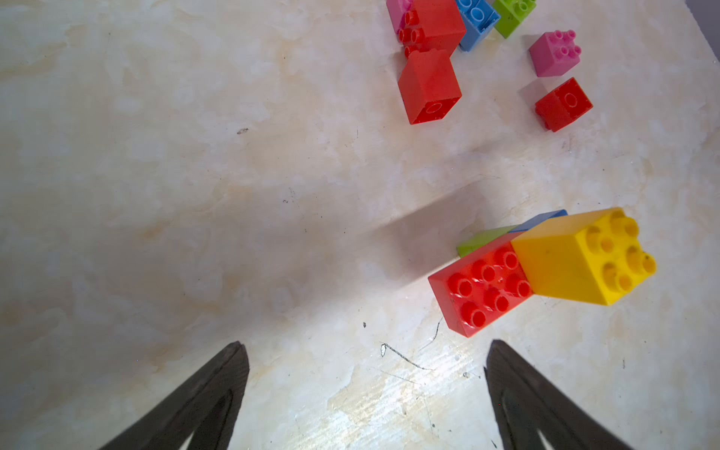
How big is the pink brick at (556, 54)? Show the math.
Physical size ≈ 4.1 cm
Endpoints: (549, 32), (563, 74)
Apparent size = √((563 - 549)² + (74 - 32)²) = 44 px
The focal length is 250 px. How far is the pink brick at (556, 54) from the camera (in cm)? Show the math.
Depth = focal length · physical size / apparent size = 250 · 4.1 / 44 = 23.3 cm
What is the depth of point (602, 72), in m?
0.28
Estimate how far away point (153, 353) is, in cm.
15.2
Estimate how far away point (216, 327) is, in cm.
16.0
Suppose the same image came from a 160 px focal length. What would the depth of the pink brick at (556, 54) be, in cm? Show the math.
Depth = focal length · physical size / apparent size = 160 · 4.1 / 44 = 14.9 cm
